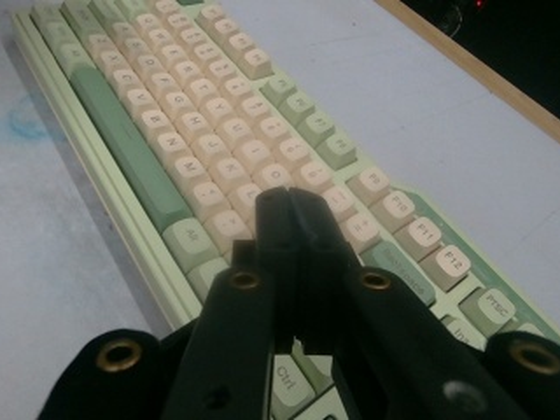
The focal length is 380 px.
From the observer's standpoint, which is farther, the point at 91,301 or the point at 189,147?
the point at 189,147

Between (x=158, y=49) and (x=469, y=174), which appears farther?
(x=469, y=174)

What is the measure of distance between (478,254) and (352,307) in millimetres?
166

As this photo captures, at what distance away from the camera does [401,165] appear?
287 mm

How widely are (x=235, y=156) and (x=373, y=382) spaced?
0.16m

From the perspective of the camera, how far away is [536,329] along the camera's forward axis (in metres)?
0.17

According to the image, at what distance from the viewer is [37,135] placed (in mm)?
210

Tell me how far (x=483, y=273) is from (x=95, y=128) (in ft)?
0.71

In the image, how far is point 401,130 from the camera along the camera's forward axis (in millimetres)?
315

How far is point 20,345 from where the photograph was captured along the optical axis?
0.481 feet

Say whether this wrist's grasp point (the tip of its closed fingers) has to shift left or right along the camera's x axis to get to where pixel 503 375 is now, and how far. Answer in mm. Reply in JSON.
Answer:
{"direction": "right", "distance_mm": 32}

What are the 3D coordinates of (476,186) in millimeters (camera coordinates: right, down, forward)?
(149, -18, 297)

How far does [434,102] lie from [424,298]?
0.24 metres

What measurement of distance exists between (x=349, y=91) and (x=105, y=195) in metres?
0.22

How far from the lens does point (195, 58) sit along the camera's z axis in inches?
9.58

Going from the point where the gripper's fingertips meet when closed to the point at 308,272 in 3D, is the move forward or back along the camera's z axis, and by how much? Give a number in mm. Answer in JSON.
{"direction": "back", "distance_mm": 32}

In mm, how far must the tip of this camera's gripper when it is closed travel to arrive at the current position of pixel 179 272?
71

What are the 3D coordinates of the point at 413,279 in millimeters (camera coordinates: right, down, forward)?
(61, 32, 179)

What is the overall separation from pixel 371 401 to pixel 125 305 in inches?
5.34

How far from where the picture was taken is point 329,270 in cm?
8.1

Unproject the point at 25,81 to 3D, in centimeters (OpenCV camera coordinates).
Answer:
(-16.3, -8.2, 23.2)

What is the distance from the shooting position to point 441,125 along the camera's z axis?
1.101ft

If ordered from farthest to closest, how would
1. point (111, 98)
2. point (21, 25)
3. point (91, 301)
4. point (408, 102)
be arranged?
1. point (408, 102)
2. point (21, 25)
3. point (111, 98)
4. point (91, 301)

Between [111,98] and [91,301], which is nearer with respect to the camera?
[91,301]

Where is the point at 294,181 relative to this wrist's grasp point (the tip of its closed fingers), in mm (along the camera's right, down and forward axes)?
(6, -22, 92)

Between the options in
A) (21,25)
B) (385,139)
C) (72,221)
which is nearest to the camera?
(72,221)

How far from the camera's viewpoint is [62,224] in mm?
182
